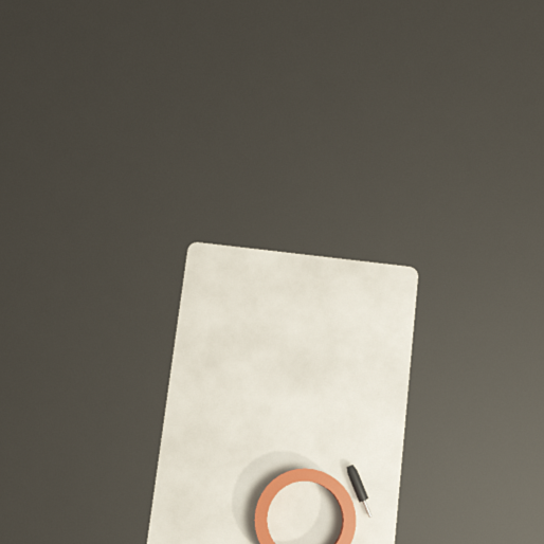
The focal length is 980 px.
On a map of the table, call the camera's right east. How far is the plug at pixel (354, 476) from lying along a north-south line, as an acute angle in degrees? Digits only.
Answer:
23
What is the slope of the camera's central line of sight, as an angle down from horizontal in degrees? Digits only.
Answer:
77
